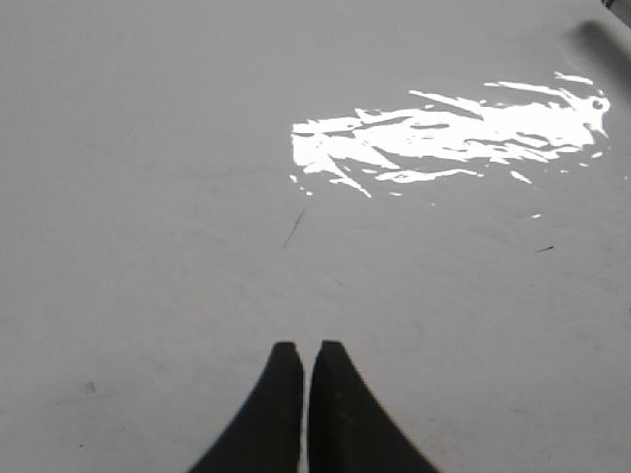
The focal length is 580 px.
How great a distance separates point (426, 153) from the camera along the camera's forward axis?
0.227 metres

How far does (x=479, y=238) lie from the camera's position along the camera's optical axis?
215 millimetres

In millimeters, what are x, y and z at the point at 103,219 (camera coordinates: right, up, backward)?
(-75, 6, -207)

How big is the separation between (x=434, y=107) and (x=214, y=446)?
0.613 ft

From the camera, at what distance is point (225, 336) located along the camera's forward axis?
19.5 cm

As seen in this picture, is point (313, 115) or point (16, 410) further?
point (313, 115)

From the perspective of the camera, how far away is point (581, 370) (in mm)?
194

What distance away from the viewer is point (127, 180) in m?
0.214

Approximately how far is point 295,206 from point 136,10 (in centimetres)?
11.1

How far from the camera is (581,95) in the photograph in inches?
9.45

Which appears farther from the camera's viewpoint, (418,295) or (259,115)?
(259,115)

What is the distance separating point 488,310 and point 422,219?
40 millimetres

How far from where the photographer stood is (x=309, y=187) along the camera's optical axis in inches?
8.60

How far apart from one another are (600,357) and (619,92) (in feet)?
0.370

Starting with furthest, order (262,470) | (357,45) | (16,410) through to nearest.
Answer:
(357,45), (16,410), (262,470)

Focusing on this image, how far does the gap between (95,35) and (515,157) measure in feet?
0.573

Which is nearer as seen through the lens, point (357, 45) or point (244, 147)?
point (244, 147)

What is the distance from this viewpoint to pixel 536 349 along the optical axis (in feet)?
0.645

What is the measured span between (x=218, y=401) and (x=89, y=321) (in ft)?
0.164

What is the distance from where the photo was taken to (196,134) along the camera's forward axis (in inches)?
8.79

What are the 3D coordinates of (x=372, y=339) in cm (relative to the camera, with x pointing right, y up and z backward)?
(1.9, -3.4, -19.7)

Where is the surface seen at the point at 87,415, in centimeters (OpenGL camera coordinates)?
(-7.1, -5.5, -18.4)

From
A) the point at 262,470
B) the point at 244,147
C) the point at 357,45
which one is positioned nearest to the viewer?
the point at 262,470
